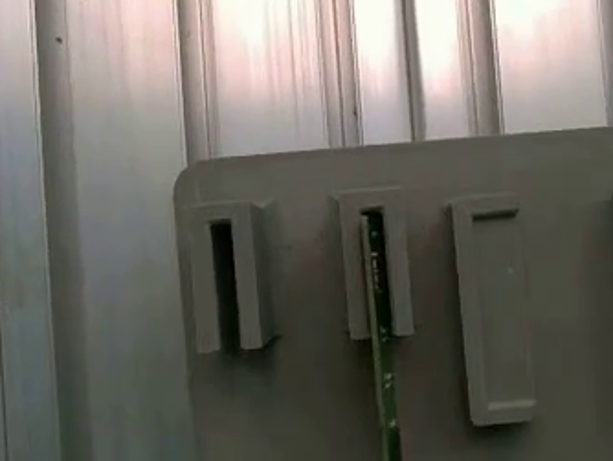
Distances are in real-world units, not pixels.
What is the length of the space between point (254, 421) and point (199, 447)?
16mm

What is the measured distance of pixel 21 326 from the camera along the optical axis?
0.209 m

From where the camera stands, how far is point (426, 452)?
0.191m

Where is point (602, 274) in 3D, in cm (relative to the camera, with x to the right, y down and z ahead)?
(8.0, 1.2, 18.9)

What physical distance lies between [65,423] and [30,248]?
0.049 meters

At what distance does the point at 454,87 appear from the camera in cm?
20.3

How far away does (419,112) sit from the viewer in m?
0.204

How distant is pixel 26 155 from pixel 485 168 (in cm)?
12.7

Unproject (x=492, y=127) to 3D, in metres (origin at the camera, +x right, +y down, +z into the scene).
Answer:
(0.053, -0.029, 0.202)

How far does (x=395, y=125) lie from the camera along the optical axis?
0.668 feet

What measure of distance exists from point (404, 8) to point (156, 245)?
3.82 inches

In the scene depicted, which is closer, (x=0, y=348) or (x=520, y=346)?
(x=520, y=346)

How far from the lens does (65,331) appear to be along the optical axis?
0.209 m

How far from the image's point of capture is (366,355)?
19.3cm

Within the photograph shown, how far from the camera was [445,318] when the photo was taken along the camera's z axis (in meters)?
0.191

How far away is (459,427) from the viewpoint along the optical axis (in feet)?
0.625

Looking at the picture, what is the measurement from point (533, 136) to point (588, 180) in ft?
0.063

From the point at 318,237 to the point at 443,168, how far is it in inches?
1.51

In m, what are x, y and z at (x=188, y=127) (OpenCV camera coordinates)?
(-0.033, -0.029, 0.211)
